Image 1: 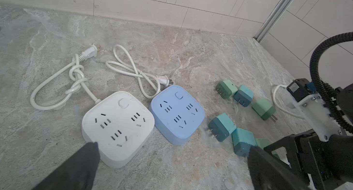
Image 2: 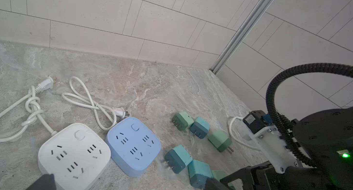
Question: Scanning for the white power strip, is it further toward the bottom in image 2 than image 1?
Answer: yes

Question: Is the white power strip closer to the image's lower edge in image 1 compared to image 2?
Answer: no

